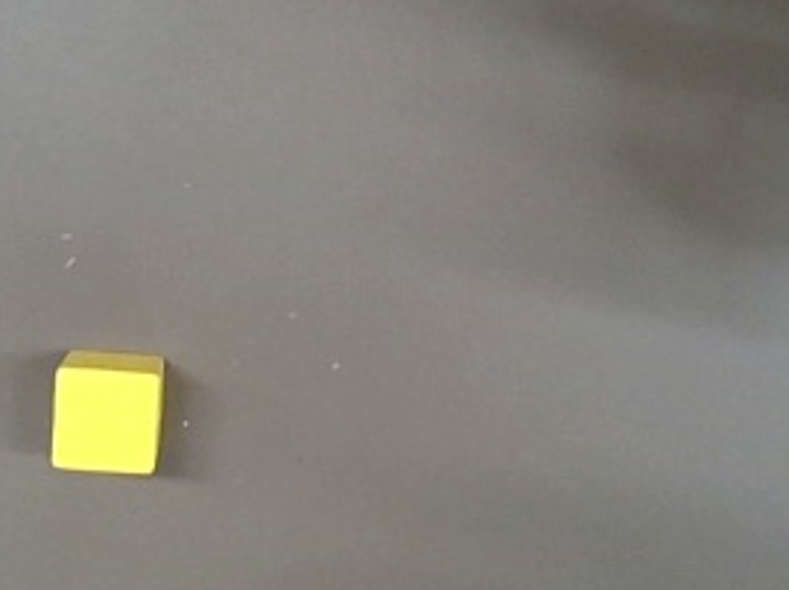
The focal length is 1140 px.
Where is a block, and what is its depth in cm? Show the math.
Location: (106, 430)
Edge pixels: (103, 472), (112, 353)
Size in pixels = sqrt((112 - 103)**2 + (472 - 353)**2) = 119 px
Physical size ~ 5.7 cm
Distance = focal length * physical size / size in pixels = 1140 * 5.7 / 119 = 54.6 cm
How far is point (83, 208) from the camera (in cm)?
58.1
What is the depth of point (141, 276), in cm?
58.5
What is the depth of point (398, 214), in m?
0.583
